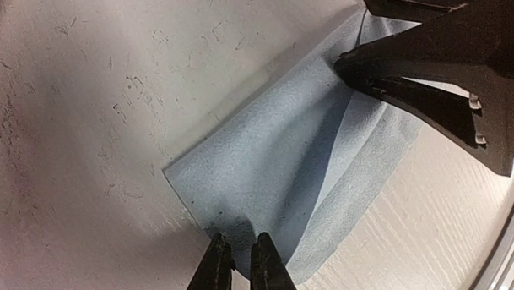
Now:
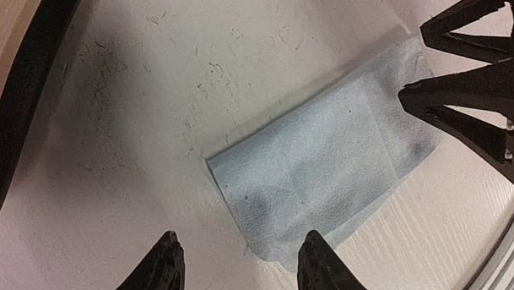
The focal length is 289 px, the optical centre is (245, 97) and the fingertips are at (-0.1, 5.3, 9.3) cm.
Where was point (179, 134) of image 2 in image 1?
[96, 168]
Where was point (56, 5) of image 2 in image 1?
out of view
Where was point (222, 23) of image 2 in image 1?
[141, 25]
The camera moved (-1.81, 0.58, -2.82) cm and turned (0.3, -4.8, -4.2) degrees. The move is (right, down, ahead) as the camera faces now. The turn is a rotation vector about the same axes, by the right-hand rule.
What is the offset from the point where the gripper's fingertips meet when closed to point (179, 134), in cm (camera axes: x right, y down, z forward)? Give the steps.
Same point in image 1: (96, 168)
Lens distortion: too large to triangulate
Estimated depth ≈ 12.3 cm
Right of the camera = (x - centre x) × depth / focal length = (179 - 245) × 12.3 / 289 = -2.8 cm
Down from the camera = (y - centre y) × depth / focal length = (134 - 97) × 12.3 / 289 = 1.6 cm
Offset = (right, down, depth) - fingertips = (-2.8, 1.6, 12.3) - (-0.1, 5.3, 9.3) = (-2.7, -3.7, 3.0) cm
Between the fingers? no
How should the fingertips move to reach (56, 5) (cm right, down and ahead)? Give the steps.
Same point in image 1: out of view, so can't triangulate
Estimated depth ≈ 7.6 cm
Right of the camera ≈ -6.1 cm
Down from the camera ≈ -3.0 cm
Offset = (right, down, depth) - fingertips = (-6.1, -3.0, 7.6) - (-0.1, 5.3, 9.3) = (-6.0, -8.3, -1.7) cm
Between the fingers? no
